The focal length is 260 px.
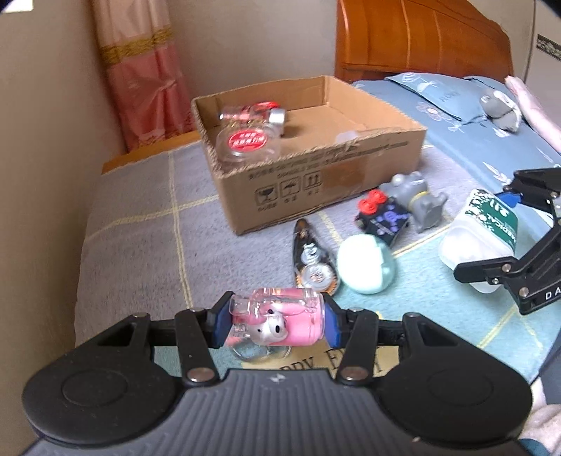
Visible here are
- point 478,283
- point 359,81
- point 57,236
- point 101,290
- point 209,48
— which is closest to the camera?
point 478,283

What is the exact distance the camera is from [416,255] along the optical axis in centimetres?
24.3

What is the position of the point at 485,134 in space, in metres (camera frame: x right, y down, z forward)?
(0.775, -0.376, 0.690)

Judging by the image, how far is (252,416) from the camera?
0.147 feet

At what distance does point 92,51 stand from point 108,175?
19.30 inches

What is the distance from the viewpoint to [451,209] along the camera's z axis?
0.938 feet

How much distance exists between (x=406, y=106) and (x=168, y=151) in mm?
839

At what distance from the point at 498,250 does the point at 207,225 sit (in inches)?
11.00

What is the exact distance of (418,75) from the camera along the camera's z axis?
867 mm

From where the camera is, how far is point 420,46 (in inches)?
35.96

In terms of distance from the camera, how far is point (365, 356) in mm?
67

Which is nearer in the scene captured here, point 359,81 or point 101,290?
point 101,290

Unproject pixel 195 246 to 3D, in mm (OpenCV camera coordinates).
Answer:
(-85, 11, 262)

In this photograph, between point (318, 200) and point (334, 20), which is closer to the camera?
point (318, 200)

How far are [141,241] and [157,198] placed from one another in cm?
7.3

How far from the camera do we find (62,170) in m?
0.330

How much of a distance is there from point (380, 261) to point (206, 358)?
0.607 ft

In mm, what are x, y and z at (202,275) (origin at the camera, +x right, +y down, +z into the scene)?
(-71, 38, 239)

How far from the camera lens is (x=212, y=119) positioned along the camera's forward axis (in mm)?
401

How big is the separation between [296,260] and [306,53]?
1167 mm

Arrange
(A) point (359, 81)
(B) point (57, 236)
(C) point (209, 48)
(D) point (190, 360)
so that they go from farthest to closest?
1. (A) point (359, 81)
2. (C) point (209, 48)
3. (B) point (57, 236)
4. (D) point (190, 360)

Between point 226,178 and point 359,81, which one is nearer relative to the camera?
point 226,178

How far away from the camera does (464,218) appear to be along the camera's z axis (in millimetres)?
168
